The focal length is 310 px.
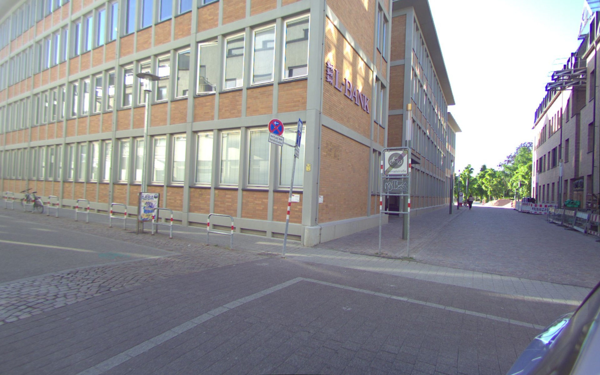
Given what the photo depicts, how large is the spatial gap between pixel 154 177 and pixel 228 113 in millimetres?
4580

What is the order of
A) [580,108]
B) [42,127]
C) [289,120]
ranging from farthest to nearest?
[580,108] > [42,127] > [289,120]

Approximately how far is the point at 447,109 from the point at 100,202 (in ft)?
127

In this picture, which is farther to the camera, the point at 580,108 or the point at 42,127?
the point at 580,108

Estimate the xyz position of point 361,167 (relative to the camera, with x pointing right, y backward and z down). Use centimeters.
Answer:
(263, -1251, -65)

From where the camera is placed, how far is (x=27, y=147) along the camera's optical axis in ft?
64.9

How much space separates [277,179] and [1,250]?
6.46 m

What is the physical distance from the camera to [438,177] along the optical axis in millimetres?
33675

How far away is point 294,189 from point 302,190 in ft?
1.22

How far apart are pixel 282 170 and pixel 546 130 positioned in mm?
46791

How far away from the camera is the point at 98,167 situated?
14.8m

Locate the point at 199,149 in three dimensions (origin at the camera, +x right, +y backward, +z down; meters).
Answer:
(-3.57, -11.54, -1.22)

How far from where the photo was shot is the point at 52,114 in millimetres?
18314

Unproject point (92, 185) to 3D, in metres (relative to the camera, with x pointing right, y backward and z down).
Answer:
(-9.95, -15.13, 0.06)

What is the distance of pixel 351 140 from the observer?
37.7ft

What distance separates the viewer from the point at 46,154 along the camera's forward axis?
1816 centimetres

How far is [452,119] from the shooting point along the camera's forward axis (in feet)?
156

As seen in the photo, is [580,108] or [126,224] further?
[580,108]

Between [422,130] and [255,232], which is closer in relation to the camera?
[255,232]

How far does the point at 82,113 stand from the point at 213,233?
11.7m

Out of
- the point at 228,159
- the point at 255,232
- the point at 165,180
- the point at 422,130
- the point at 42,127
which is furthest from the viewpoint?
the point at 422,130

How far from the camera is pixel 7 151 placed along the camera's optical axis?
2247 centimetres

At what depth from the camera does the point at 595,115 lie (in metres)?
23.0
